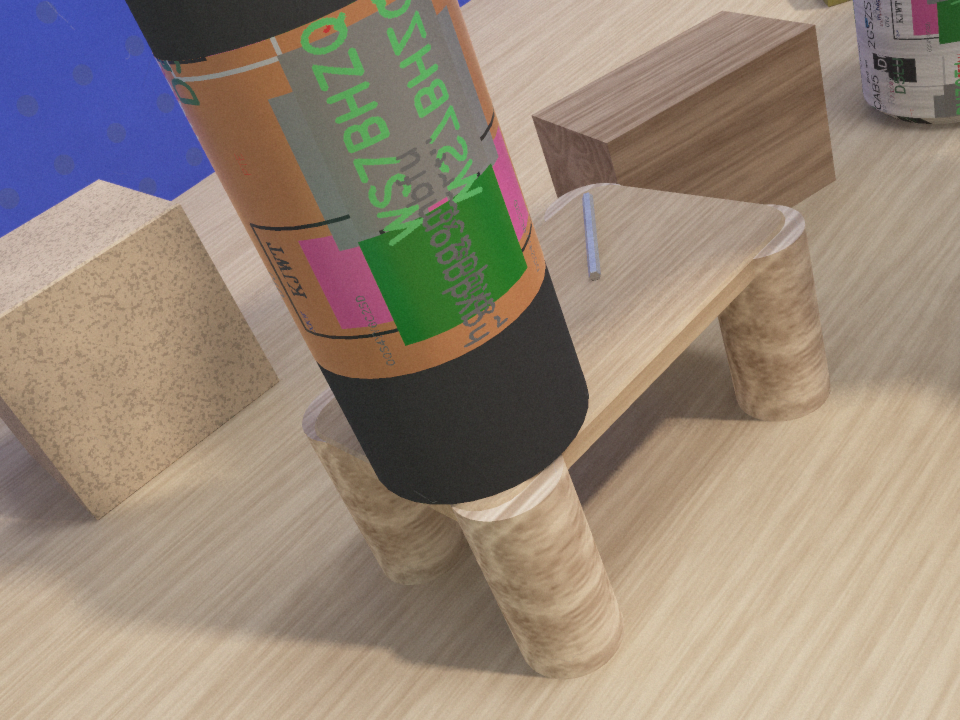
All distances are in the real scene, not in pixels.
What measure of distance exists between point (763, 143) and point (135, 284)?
0.250 meters

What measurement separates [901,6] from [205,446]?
335 mm

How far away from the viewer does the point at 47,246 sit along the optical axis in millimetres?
389

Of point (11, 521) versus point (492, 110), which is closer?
point (492, 110)

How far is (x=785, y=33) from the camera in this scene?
37.8 centimetres

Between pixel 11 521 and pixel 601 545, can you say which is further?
pixel 11 521

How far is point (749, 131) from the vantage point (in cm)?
38.1

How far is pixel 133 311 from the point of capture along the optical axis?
0.379 metres

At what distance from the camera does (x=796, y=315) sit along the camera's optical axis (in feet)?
0.949

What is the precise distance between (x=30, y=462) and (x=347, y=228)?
31.9 cm

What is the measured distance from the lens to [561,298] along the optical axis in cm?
29.1

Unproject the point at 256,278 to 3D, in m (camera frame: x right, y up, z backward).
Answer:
(-0.119, 0.043, -0.522)

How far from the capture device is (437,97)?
7.35 inches

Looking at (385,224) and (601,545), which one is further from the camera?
(601,545)

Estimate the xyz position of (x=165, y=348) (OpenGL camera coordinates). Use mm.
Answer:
(-125, 5, -391)

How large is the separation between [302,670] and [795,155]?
27.2 centimetres

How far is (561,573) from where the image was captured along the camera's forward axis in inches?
9.44
